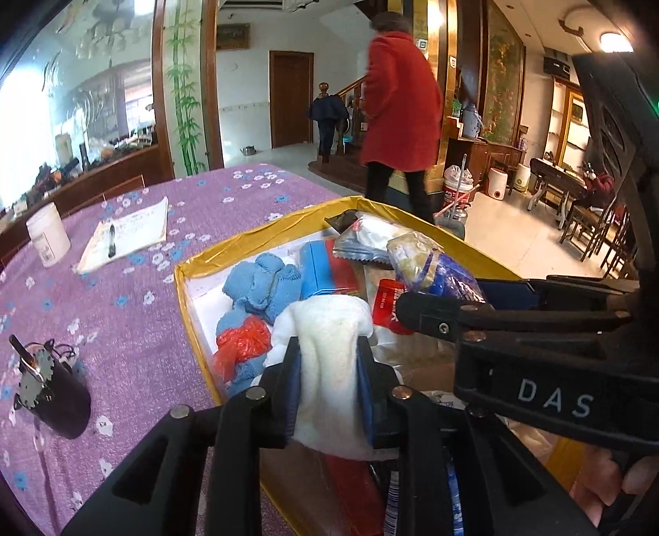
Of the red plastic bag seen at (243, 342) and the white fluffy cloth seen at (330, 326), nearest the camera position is the white fluffy cloth.
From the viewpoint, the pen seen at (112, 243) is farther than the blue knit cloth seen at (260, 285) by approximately 12.9 centimeters.
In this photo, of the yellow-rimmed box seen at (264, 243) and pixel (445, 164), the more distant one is pixel (445, 164).
